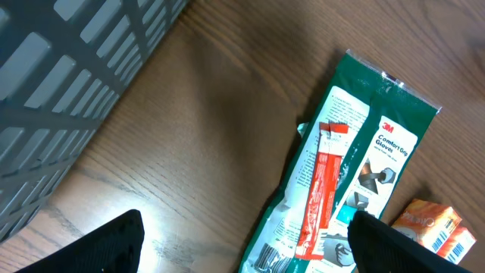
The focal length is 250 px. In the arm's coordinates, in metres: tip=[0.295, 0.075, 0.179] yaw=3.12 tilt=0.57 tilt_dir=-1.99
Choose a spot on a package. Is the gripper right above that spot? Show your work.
Package: pixel (369, 102)
Where the gripper would land: (203, 177)
Gap right in the picture ≈ 0.178 m
Gap up in the picture ≈ 0.085 m
Picture right, in the arm's axes = (cos(yaw), sin(yaw)) = (cos(3.12), sin(3.12)) = (-1.000, 0.022)
Picture up, in the arm's axes = (-sin(yaw), cos(yaw)) = (-0.022, -1.000)
Move = gap right * picture right + gap up * picture up = 0.178 * (-1.000, 0.022) + 0.085 * (-0.022, -1.000) = (-0.180, -0.081) m
New position = tip + move = (0.295, 0.075) + (-0.180, -0.081) = (0.115, -0.006) m
Distance to move = sqrt((-0.180)^2 + (-0.081)^2) = 0.197 m
Lined up (within 0.02 m)? 0.197 >= 0.02, so no
